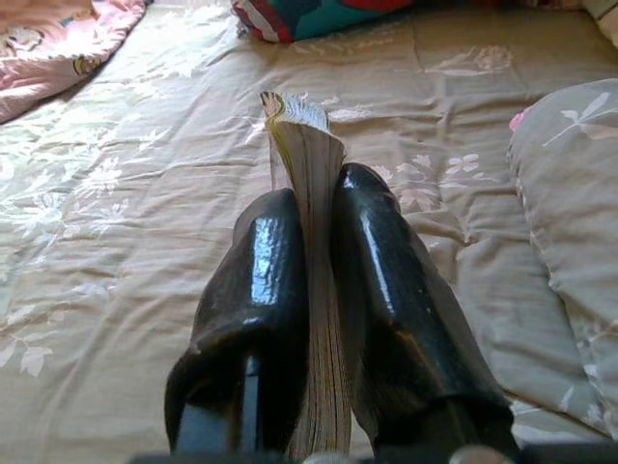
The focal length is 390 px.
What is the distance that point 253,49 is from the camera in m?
0.796

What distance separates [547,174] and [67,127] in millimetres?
803

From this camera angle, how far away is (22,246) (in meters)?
0.553

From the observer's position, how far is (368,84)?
659mm

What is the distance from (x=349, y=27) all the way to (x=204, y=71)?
12.15 inches

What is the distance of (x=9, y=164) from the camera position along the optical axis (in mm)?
685

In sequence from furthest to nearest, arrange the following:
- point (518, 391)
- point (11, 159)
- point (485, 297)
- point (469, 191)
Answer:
point (11, 159) > point (469, 191) > point (485, 297) > point (518, 391)

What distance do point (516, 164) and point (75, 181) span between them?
655 millimetres

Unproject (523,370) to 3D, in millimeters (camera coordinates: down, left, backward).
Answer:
(126, -194, -336)

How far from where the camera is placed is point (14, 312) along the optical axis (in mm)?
479

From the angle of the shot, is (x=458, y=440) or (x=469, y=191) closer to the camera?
(x=458, y=440)

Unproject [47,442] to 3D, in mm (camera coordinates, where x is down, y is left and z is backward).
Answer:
(208, 251, -376)

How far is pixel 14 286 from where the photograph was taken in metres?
0.506

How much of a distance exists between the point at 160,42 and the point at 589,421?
3.320 feet

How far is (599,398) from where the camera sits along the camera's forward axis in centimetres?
29.6

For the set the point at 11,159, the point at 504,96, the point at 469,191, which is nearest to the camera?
the point at 469,191

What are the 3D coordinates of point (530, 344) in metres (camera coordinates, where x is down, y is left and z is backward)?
(0.107, -0.208, -0.351)

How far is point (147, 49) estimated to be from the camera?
0.885m

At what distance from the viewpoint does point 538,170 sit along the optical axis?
41.0 centimetres

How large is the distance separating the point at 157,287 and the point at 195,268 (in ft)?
0.163

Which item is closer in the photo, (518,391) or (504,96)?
(518,391)

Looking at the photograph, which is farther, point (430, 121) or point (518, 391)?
point (430, 121)

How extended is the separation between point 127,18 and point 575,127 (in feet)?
3.362
